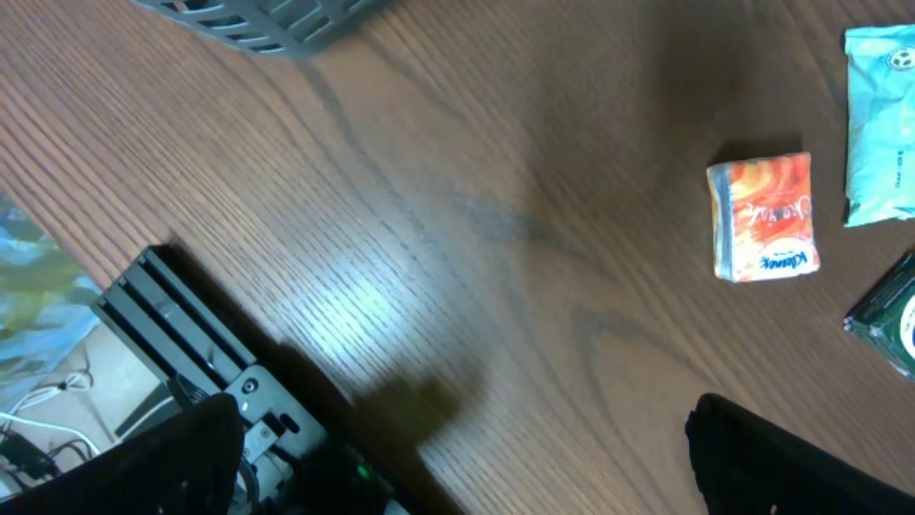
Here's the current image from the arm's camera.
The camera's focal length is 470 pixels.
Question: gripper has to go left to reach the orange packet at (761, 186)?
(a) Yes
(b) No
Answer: b

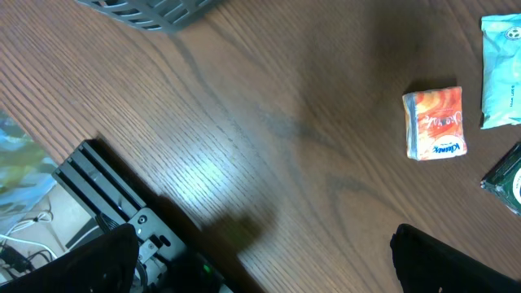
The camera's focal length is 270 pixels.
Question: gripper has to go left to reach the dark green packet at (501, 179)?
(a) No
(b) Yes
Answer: a

